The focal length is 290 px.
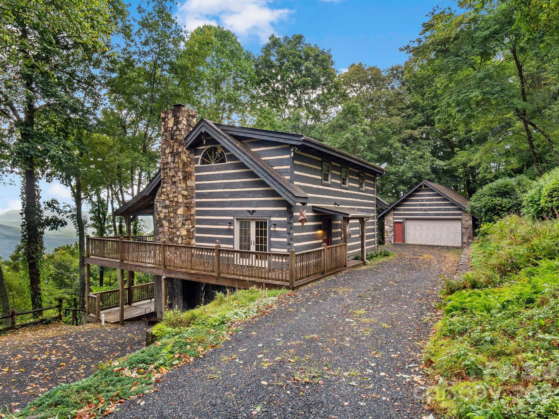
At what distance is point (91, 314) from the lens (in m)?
15.2

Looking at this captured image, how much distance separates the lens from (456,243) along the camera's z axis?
22.9m

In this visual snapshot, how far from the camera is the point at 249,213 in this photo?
12366mm

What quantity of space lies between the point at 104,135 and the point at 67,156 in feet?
21.5

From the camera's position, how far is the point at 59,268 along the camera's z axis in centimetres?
2414

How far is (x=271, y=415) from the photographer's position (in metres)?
3.39

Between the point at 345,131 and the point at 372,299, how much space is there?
850 inches

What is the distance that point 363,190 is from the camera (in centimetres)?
1850

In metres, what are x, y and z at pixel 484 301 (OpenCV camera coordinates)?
(3.77, 1.70, 5.46)

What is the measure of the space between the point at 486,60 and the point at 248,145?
1534 cm

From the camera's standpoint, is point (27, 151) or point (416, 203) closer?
point (27, 151)

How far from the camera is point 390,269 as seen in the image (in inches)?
506

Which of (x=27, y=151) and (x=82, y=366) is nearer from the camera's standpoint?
(x=82, y=366)

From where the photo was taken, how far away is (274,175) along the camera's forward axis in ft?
36.3

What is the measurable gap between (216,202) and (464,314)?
10.3 metres

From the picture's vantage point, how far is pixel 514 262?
292 inches

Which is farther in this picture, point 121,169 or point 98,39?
point 121,169

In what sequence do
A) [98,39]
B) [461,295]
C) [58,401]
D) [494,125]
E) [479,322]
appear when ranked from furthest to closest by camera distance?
[494,125] > [98,39] > [461,295] > [479,322] > [58,401]

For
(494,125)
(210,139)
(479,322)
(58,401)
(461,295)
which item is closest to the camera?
(58,401)

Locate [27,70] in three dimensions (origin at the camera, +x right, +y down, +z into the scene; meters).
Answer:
(-11.76, -6.48, 13.21)

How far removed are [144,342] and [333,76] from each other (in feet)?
110

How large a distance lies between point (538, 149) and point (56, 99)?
32852mm

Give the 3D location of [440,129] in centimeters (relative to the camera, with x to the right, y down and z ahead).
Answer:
(1620, -807, 2981)
